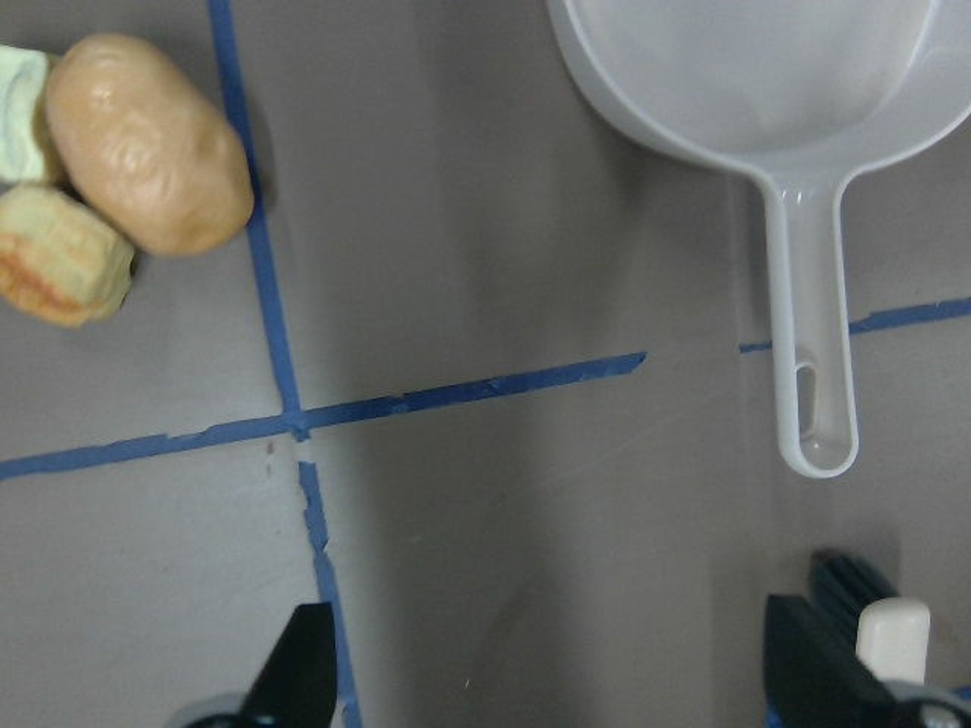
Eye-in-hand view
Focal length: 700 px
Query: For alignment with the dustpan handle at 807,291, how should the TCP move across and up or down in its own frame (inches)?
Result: 4.9 in right; 2.9 in up
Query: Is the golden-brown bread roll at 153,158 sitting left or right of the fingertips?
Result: left
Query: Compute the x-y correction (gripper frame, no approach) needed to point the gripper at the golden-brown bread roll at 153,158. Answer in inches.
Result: 5.7 in left; 4.9 in up
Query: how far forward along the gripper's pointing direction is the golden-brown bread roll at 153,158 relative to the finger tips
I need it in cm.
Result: 13.1 cm
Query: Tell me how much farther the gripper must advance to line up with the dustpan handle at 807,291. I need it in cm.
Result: 15.6 cm
